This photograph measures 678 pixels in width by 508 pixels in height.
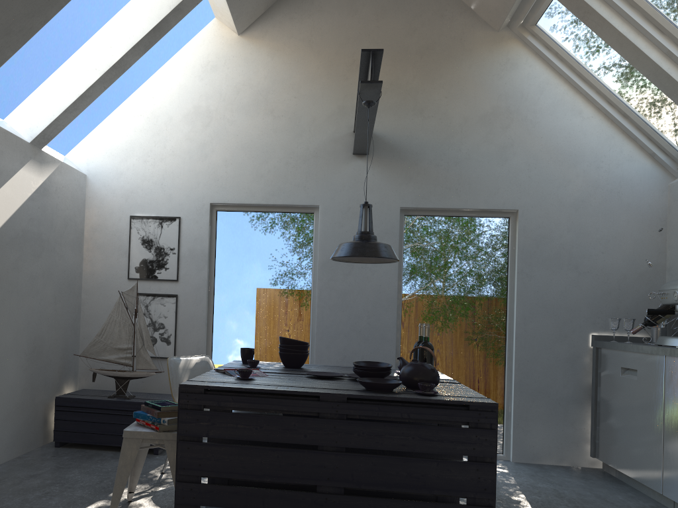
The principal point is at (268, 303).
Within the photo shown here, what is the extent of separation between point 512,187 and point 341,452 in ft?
10.7

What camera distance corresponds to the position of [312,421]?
2.74m

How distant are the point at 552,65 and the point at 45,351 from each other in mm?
4852

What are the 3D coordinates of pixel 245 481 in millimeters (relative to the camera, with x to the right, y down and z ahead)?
(-147, 1094, 3547)

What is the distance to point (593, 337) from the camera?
4.75m

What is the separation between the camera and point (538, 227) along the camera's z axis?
487 cm

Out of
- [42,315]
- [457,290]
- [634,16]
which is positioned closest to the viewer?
[634,16]

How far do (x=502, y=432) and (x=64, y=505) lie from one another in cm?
356

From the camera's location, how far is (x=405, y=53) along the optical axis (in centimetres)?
503

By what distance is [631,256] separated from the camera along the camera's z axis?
15.7 ft

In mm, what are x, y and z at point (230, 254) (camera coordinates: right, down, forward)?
(-329, -441, 5268)

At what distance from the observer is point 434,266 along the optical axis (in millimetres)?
5033

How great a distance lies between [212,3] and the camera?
4951mm

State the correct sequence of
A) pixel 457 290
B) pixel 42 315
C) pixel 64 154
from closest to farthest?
pixel 42 315, pixel 457 290, pixel 64 154

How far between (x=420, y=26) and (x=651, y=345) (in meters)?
3.16

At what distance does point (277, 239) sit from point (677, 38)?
10.4ft

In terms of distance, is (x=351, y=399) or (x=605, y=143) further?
(x=605, y=143)

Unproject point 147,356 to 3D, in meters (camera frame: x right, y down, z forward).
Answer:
(-0.99, 0.44, 4.78)

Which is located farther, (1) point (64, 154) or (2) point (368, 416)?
(1) point (64, 154)

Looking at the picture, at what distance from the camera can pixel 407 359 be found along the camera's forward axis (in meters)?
5.04

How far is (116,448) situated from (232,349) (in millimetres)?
1305

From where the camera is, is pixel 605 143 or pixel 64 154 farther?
pixel 64 154

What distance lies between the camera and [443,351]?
16.4 feet
